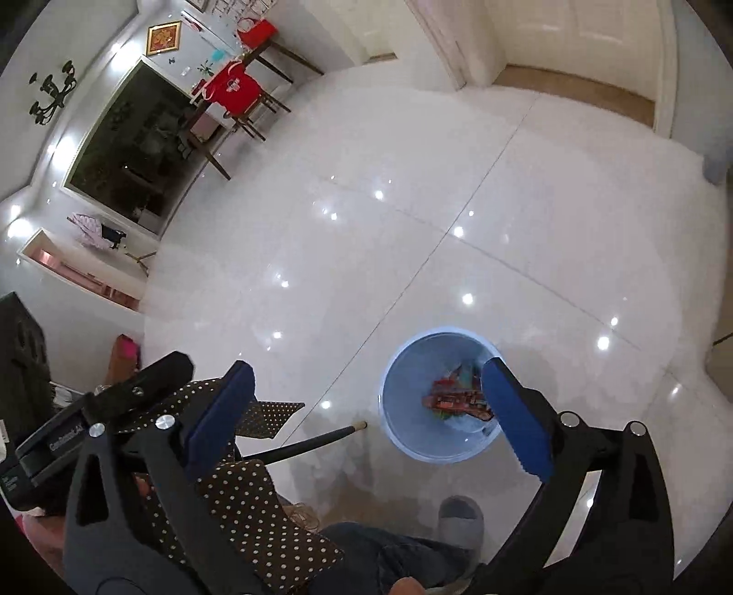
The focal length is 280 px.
As for the point at (x=497, y=208) and the grey slipper seen at (x=460, y=516), the farther away is the point at (x=497, y=208).
From the viewpoint of this photo, the point at (x=183, y=170) is 416.7 centimetres away.
The Euclidean distance from the point at (x=529, y=313) to the bin seen at (x=402, y=411) measures 43.0 centimetres.
